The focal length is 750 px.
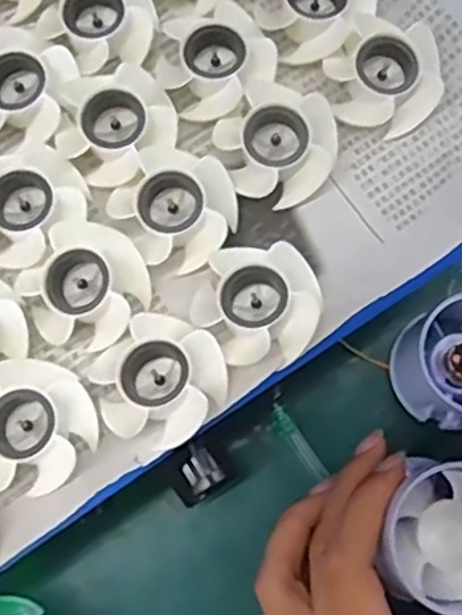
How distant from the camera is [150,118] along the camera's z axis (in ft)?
0.888

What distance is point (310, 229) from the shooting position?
274 millimetres

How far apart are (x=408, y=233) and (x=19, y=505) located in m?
0.166

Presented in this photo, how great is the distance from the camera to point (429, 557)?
0.855 feet

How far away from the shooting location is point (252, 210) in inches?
10.86

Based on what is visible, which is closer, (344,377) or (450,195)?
(450,195)

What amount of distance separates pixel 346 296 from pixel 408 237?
3.3cm

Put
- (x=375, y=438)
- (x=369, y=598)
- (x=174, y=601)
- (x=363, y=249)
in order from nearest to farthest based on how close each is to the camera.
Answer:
(x=369, y=598), (x=363, y=249), (x=375, y=438), (x=174, y=601)

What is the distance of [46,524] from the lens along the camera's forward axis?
25.0 cm

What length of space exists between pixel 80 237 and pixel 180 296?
1.62 inches

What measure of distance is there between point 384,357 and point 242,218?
0.376 ft

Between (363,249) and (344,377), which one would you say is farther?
(344,377)

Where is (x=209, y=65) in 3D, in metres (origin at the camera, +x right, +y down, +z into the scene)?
(-0.008, -0.091, 0.280)

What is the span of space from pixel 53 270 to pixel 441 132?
5.99 inches

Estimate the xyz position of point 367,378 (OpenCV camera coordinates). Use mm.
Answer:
(64, 33, 346)

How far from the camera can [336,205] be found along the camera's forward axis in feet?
0.904

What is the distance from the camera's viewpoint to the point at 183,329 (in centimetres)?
25.4

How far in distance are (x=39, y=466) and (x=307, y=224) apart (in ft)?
0.419

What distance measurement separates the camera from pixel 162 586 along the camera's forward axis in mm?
334

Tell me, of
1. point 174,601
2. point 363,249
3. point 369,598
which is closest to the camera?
point 369,598

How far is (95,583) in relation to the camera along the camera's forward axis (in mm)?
332

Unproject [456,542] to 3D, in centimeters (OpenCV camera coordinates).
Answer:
(8.0, 8.3, 26.1)

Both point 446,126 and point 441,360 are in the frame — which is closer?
point 446,126
